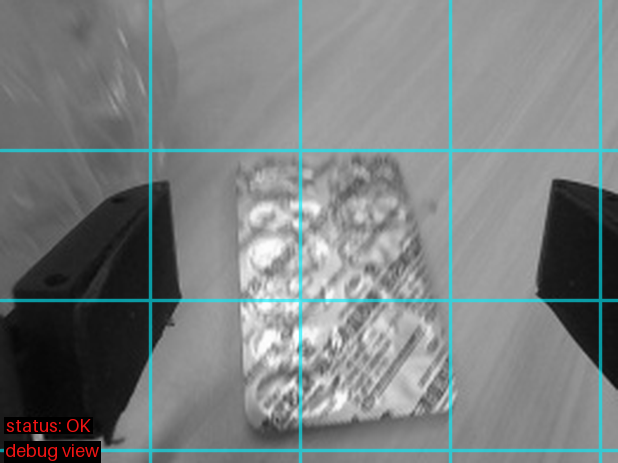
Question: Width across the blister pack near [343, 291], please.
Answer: 5.8 cm

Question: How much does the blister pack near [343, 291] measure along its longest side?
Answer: 8.7 cm

